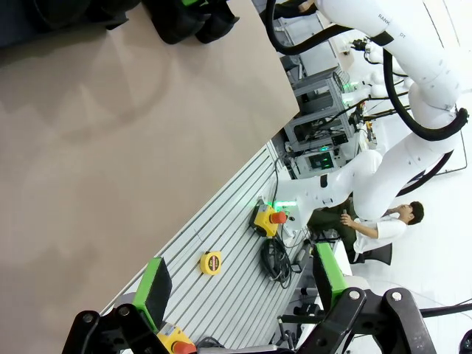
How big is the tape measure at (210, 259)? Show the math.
Actual size ≈ 5.9 cm
Edge pixels: (210, 251), (210, 274)
Apparent size = 274 - 251 = 23 px
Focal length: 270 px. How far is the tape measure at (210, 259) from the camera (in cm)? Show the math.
Depth = focal length · actual size / apparent size = 270 · 5.9 / 23 = 69.3 cm
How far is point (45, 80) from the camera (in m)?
0.291
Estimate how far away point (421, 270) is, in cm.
221.4
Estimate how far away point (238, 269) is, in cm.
77.8
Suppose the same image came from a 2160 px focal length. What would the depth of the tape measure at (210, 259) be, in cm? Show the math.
Depth = focal length · actual size / apparent size = 2160 · 5.9 / 23 = 554.1 cm
